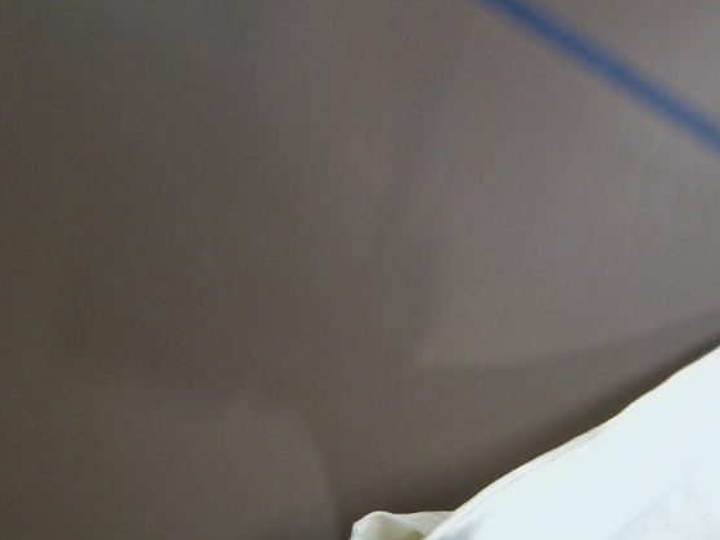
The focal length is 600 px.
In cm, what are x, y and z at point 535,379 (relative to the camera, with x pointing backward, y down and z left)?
(-21.8, 4.0, -6.4)

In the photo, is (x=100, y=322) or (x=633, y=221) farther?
(x=633, y=221)

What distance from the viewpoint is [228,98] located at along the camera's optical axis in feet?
0.72

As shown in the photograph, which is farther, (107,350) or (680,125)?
(680,125)

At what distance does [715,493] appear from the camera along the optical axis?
0.24 m

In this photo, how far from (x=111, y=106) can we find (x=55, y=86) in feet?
0.07

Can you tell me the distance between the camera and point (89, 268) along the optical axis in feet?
0.69

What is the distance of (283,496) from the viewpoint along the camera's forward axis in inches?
8.11

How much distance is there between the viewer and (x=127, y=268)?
0.690ft

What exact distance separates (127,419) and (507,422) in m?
0.13

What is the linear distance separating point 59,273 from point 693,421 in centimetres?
24.8

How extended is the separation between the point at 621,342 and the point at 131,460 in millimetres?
180

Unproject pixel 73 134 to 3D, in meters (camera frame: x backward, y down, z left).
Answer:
(-0.214, -0.048, 0.101)

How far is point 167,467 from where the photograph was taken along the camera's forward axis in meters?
0.20

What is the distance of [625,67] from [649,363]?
11.7 centimetres

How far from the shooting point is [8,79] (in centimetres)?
21.4

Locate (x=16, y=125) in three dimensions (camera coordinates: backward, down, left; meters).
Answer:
(-0.212, -0.051, 0.121)

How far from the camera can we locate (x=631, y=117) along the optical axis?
0.23m

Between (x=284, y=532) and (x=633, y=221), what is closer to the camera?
(x=284, y=532)

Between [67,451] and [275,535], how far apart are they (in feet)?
0.25

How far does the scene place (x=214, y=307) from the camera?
21.1 cm
